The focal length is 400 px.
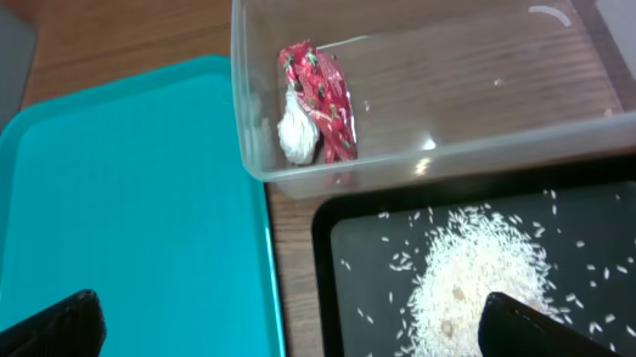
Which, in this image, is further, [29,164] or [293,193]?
[29,164]

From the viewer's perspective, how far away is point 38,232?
388 millimetres

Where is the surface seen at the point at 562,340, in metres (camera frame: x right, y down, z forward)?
(0.043, 0.029, 0.073)

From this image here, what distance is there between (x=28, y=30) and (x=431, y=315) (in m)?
0.568

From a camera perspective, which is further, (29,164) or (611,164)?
(29,164)

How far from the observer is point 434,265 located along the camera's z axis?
0.322 metres

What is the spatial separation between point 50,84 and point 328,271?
0.407 meters

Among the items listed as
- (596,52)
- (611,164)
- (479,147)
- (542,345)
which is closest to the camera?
(542,345)

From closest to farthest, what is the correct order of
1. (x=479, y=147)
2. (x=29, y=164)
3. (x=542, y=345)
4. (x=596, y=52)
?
(x=542, y=345) < (x=479, y=147) < (x=596, y=52) < (x=29, y=164)

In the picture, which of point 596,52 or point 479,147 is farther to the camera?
point 596,52

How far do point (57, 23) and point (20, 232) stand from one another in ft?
0.922

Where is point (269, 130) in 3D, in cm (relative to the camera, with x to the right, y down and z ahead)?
(-4.5, -4.4, 35.7)

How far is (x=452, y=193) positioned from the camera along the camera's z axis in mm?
332

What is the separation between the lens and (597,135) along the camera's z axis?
0.269 m

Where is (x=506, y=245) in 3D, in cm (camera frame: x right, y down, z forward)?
(14.6, 5.2, 31.9)

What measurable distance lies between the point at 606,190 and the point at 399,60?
0.203m

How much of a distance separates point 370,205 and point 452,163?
0.082 m

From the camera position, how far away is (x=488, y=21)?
38.9 centimetres

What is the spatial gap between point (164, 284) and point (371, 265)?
186 millimetres

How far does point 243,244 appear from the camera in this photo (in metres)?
0.353

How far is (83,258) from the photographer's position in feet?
1.219

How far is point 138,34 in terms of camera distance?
1.505ft

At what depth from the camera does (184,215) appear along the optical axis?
1.217 ft
